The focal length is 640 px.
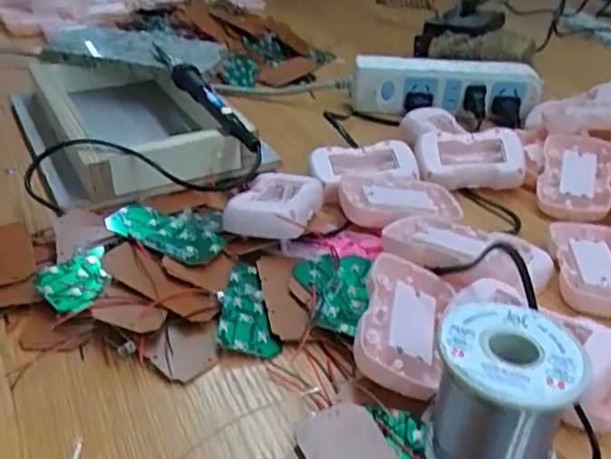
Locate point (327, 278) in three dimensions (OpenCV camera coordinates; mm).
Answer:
(14, 30, 395)

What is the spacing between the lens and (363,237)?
0.46 meters

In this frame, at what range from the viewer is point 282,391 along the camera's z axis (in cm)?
32.9

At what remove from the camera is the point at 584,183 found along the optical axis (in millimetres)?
513

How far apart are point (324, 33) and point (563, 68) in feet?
1.42

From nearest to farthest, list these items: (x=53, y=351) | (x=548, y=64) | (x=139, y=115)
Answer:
(x=53, y=351) < (x=139, y=115) < (x=548, y=64)

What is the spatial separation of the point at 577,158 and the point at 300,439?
0.36m

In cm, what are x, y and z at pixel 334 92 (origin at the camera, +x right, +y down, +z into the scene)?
(3.1, -14.8, 69.5)

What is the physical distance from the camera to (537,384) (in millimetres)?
258

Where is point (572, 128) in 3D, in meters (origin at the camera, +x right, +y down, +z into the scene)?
(0.228, -0.086, 0.549)

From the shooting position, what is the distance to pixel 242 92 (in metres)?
0.74

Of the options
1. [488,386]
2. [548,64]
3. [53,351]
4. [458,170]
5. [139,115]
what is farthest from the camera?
[548,64]

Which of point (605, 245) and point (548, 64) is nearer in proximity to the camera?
point (605, 245)

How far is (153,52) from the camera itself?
2.170 ft

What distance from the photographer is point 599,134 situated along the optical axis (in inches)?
21.76

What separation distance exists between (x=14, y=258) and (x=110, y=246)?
0.08m

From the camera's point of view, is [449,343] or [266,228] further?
[266,228]

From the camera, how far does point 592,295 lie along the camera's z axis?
40.1 centimetres

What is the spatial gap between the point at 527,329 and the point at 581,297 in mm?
139

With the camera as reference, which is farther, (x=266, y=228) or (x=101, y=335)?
(x=266, y=228)

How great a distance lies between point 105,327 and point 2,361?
0.179 feet

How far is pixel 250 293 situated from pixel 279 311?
25mm

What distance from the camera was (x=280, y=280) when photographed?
398 mm
